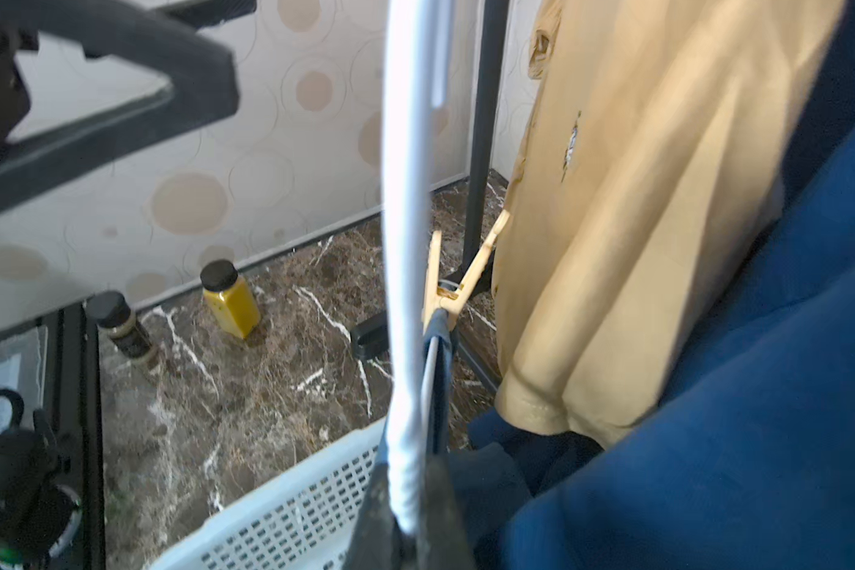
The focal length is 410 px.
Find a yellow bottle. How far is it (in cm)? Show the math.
Location: (228, 294)
Opposite edges: (209, 263), (249, 332)
Size in the image = √((249 − 209)² + (332 − 263)²) = 80 px
Actual size ≈ 10.7 cm
Depth = focal length × actual size ÷ size in the image = 410 × 10.7 ÷ 80 = 54.8 cm
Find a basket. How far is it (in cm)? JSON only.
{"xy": [257, 564], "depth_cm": 36.5}
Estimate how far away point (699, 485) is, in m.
0.10
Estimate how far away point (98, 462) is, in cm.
47.0
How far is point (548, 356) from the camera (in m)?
0.19
